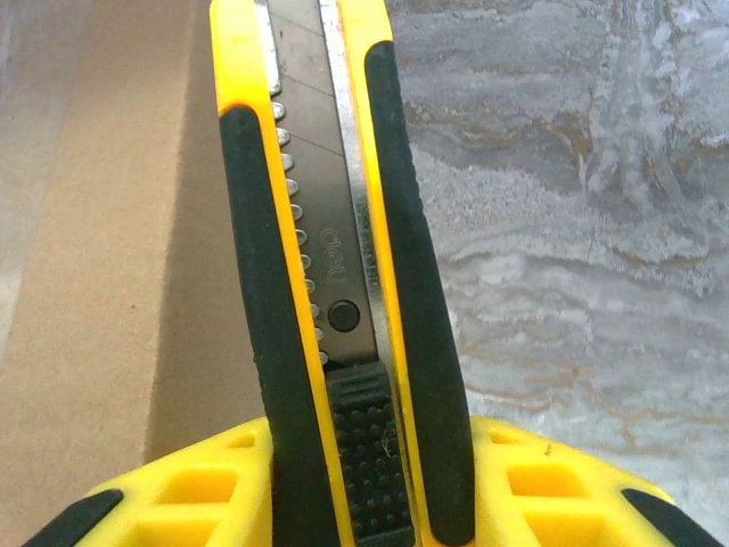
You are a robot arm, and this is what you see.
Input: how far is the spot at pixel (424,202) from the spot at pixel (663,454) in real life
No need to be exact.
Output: 17 centimetres.
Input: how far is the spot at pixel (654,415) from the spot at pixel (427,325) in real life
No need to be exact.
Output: 18 centimetres.
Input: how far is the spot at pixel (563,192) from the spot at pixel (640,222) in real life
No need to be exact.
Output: 4 centimetres.
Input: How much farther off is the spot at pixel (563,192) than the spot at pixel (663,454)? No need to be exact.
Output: 5 centimetres.
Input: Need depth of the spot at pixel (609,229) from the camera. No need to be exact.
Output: 23 centimetres.
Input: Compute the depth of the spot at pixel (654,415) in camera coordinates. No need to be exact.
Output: 20 centimetres.
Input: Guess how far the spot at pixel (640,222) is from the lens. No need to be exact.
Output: 22 centimetres.
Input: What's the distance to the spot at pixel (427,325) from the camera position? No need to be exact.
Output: 7 centimetres.
